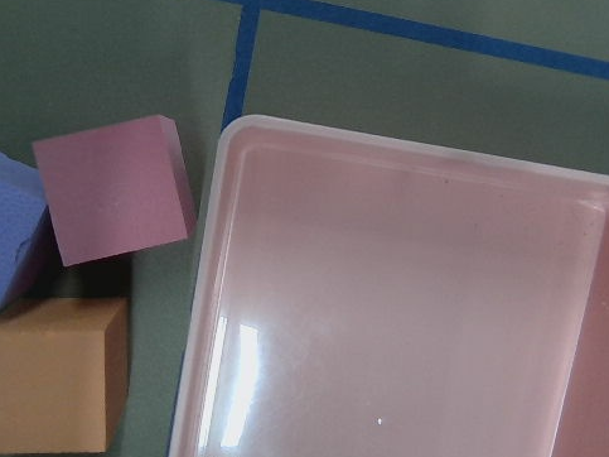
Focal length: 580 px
1. Along the viewing direction, how far away is the spot at pixel <549, 292>?
(A) 3.6cm (B) 35.7cm (C) 16.6cm (D) 7.7cm
B
2. Camera distance of the spot at pixel <259, 398>?
(A) 122.9cm (B) 18.5cm (C) 34.8cm (D) 65.4cm
C
3. Report the depth value at the spot at pixel <305, 205>.
(A) 15.9cm (B) 33.4cm
B
4. If I'm looking through this camera, how far away is the spot at pixel <275, 75>?
(A) 13.3cm (B) 50.3cm (C) 32.3cm (D) 20.7cm
C
5. What's the distance from my viewpoint to the spot at pixel <231, 395>?
(A) 8.3cm (B) 34.6cm (C) 70.4cm (D) 17.0cm
B
